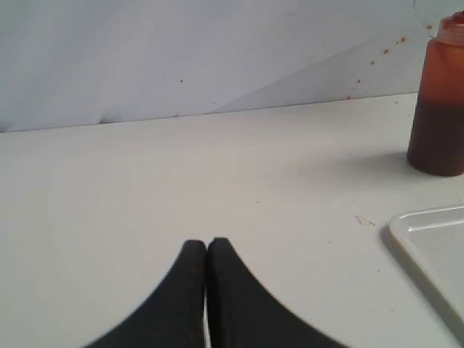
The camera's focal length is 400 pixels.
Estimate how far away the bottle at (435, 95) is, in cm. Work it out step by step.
Physical span: about 15.2 cm
Edge pixels: (435, 37), (435, 175)
Span in the image = 175 - 37 = 138 px
Distance = focal length * physical span / span in the image = 400 * 15.2 / 138 = 44.1 cm
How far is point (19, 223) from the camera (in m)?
0.463
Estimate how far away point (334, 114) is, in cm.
63.9
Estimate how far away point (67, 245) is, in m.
0.421
